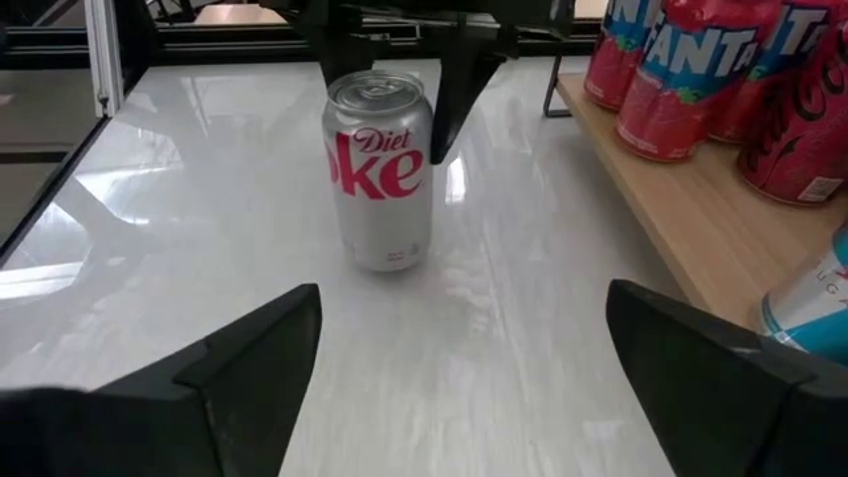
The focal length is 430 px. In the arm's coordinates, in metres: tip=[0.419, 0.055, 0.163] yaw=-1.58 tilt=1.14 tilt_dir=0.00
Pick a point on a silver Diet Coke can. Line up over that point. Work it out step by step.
Silver Diet Coke can: pixel (380, 172)
Going straight down, the gripper lands: below the picture
Offset right in the picture ≈ -0.036 m
Offset up in the picture ≈ 0.132 m
Picture right, in the arm's axes = (cos(yaw), sin(yaw)) = (cos(-1.58), sin(-1.58)) = (-0.009, -1.000)
Picture up, in the arm's axes = (-sin(yaw), cos(yaw)) = (1.000, -0.009)
Move = offset right * picture right + offset up * picture up = -0.036 * (-0.009, -1.000) + 0.132 * (1.000, -0.009) = (0.132, 0.035) m
Goal = tip + move = (0.419, 0.055) + (0.132, 0.035) = (0.551, 0.090) m
Length of the move = sqrt(0.132^2 + 0.035^2) = 0.137 m
Lined up to begin with (within 0.02 m)? 0.137 >= 0.02, so no
